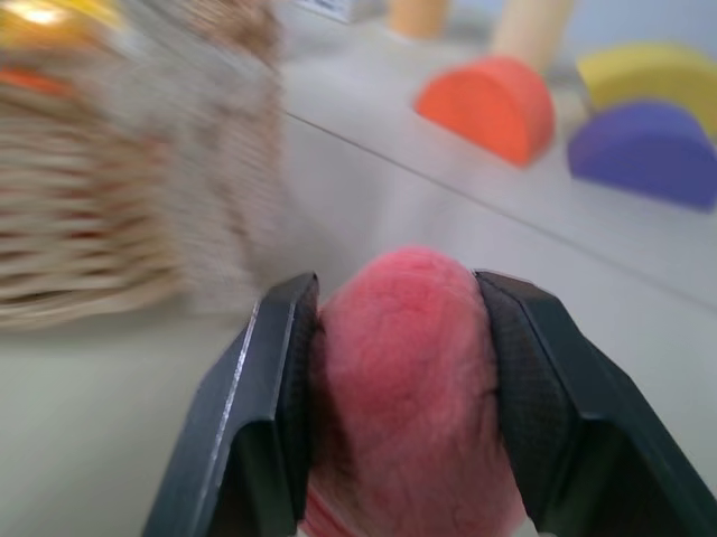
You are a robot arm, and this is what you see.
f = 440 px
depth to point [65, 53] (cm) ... 11.2
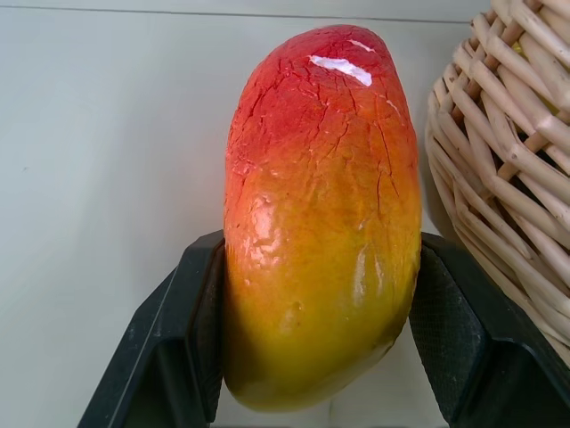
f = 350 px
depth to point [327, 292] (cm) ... 6.4
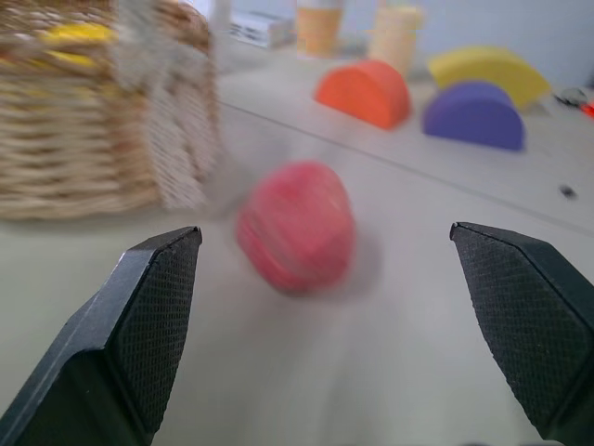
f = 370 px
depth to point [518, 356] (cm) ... 7.3
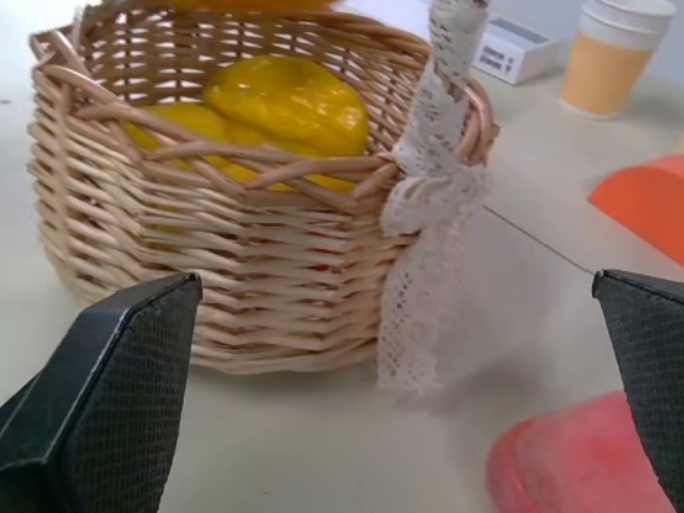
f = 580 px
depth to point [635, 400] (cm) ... 8.9
